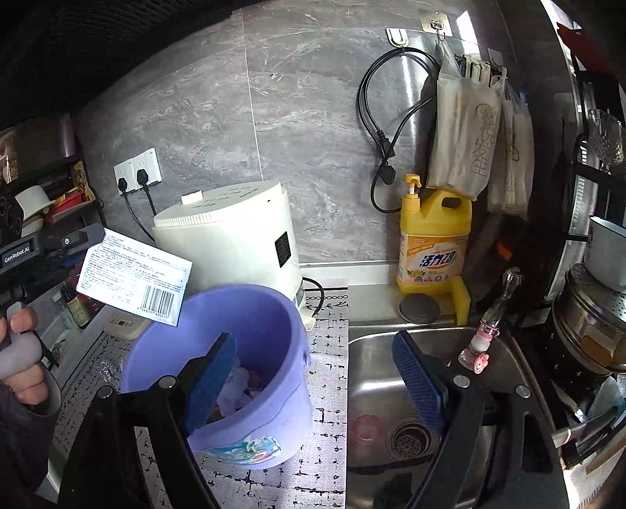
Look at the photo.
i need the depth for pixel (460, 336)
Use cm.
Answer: Pixel (460, 336) sits about 38.3 cm away.
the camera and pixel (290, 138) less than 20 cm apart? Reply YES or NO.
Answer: NO.
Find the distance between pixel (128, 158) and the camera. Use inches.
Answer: 17.3 in or so.
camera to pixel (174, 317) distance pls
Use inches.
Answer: Somewhere near 7.4 in.
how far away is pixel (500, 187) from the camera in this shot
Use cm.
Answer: 31.8 cm or so.
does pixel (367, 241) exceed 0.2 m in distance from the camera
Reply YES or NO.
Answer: YES.
